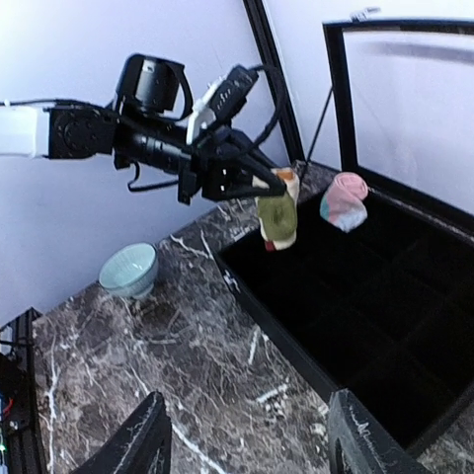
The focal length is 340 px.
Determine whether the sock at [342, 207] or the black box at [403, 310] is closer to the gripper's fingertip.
It would be the black box.
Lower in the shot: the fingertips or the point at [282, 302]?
In the shot, the fingertips appear lower than the point at [282, 302].
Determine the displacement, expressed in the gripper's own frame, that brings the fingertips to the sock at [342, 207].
Using the gripper's own axes, the move from the fingertips to the sock at [342, 207] is 12.7 cm to the right, 7.2 cm down and 36.7 cm forward.
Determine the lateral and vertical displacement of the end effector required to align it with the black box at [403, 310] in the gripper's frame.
You'd move 16.4 cm to the right and 12.6 cm down.
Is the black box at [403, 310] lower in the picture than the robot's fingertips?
No.
